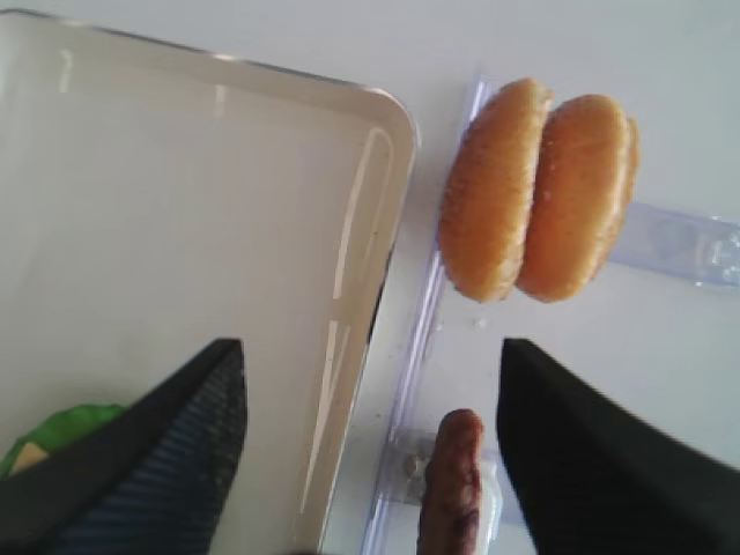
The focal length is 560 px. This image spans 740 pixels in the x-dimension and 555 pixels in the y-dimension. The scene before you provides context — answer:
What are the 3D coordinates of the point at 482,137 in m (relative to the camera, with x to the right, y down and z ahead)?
(0.041, -0.046, 0.212)

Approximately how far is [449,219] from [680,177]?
154 millimetres

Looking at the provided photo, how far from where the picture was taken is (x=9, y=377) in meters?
0.319

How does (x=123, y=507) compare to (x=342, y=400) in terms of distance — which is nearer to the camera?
(x=123, y=507)

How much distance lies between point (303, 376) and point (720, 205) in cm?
23.9

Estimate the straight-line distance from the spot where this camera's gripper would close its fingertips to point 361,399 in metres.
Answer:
0.194

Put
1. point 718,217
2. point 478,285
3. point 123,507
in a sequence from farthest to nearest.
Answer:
point 718,217 → point 478,285 → point 123,507

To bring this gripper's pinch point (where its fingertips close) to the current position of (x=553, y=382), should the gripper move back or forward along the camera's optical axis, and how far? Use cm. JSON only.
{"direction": "back", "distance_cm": 2.6}

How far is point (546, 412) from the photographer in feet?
0.309

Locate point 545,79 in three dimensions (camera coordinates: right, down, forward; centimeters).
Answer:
(9.2, -9.7, 30.5)

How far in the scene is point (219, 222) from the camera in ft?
1.022

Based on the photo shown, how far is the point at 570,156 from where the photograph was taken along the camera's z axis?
219mm

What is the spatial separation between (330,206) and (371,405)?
111mm

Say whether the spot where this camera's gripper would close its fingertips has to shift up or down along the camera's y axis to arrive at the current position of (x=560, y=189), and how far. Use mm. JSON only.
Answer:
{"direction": "up", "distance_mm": 52}

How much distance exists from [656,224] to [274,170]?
0.676 feet

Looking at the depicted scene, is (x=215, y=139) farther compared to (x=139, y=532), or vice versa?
(x=215, y=139)

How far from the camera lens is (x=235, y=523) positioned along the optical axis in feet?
1.021

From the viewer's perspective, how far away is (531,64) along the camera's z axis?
1.001 ft

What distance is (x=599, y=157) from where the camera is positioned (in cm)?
21.3

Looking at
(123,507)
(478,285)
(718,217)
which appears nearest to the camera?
(123,507)

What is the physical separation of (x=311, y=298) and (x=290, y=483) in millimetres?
101

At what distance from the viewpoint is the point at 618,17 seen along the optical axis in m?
0.303

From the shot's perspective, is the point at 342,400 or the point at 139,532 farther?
the point at 342,400

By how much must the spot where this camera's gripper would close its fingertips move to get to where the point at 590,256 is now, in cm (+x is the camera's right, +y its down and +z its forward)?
(8.3, -2.7, 9.3)

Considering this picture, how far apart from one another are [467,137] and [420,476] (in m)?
0.186

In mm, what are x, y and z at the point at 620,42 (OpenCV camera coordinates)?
(131, -116, 303)

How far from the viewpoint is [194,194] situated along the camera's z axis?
31.2 cm
